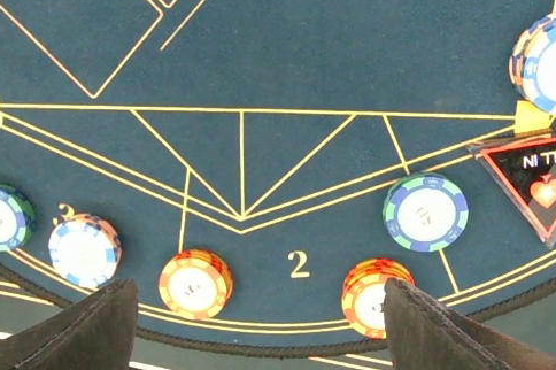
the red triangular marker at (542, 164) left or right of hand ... Right
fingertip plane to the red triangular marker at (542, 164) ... 10.5 centimeters
